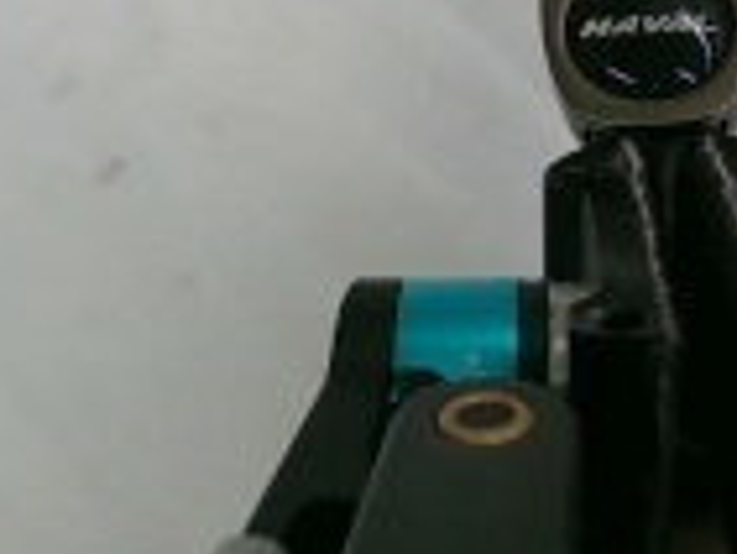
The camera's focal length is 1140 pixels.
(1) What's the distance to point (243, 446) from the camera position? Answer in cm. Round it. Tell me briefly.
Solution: I'd say 16 cm.
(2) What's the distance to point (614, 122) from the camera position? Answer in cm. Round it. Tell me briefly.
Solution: I'd say 11 cm.
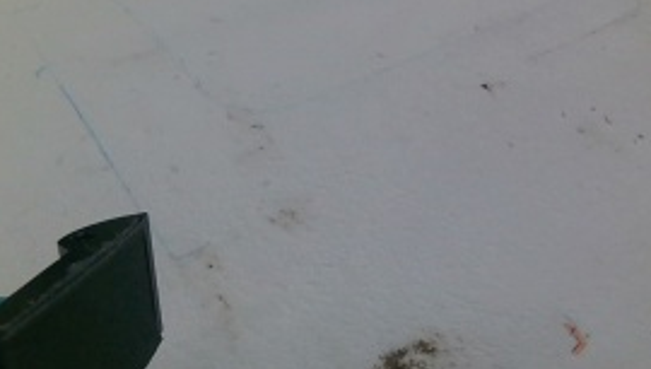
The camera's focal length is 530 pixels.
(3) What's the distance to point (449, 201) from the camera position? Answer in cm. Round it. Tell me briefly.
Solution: I'd say 21 cm.
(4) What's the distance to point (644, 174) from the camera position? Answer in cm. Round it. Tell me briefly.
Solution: I'd say 22 cm.
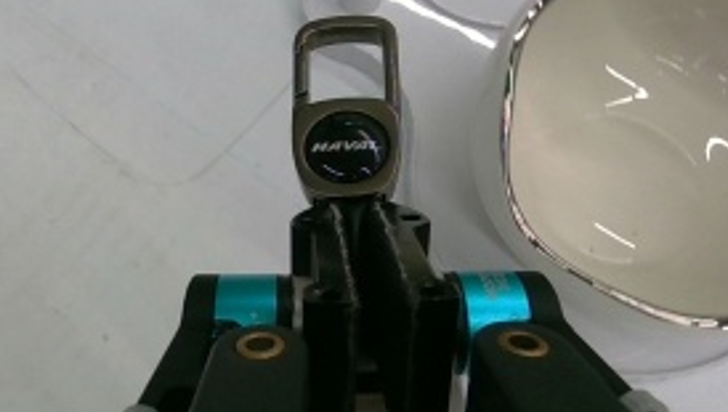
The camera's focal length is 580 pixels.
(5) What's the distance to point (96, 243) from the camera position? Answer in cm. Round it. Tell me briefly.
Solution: I'd say 26 cm.
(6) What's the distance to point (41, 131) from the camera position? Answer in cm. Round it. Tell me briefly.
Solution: I'd say 28 cm.
